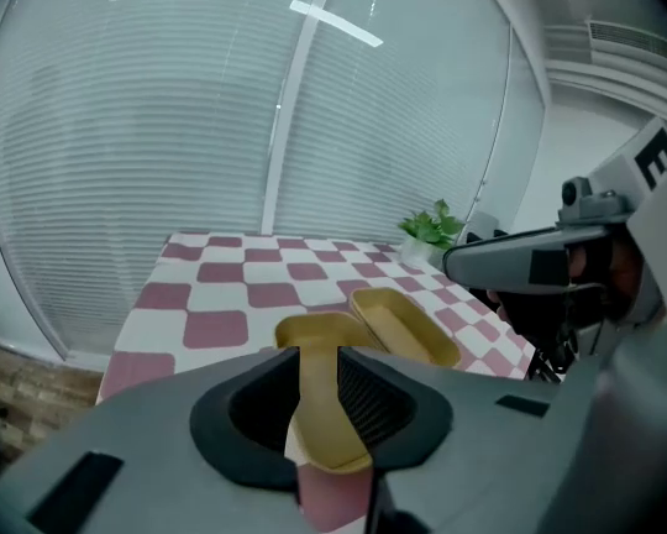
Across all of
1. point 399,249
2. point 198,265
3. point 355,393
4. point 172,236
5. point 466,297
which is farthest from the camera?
point 399,249

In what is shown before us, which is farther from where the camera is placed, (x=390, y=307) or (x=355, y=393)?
(x=390, y=307)

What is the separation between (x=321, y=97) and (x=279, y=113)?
5.37 inches

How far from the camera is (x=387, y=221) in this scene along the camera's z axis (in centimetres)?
71.4

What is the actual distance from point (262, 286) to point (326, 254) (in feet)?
0.731

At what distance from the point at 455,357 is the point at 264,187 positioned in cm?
53.3

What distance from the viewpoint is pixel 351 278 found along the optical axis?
0.416m

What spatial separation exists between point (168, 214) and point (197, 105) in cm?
28.1

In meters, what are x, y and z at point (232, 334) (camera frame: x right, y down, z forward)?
(-0.127, 0.088, 0.212)

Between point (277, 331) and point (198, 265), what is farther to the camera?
point (198, 265)

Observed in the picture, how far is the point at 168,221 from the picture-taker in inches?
14.89

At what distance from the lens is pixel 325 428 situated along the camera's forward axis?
149 mm

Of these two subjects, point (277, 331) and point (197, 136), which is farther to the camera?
point (197, 136)

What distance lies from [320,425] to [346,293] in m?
0.238

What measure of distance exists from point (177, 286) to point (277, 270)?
18.6cm

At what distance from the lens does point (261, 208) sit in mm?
474

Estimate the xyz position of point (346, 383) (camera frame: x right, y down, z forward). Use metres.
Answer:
(0.009, 0.071, 0.103)

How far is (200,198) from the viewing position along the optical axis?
392mm

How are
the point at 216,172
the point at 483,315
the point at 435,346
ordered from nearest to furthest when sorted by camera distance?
the point at 435,346
the point at 216,172
the point at 483,315

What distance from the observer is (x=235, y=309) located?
0.247 metres

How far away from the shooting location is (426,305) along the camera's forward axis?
400 millimetres

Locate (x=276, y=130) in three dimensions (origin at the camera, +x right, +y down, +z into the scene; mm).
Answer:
(-135, -329, 369)

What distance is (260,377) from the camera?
71 millimetres
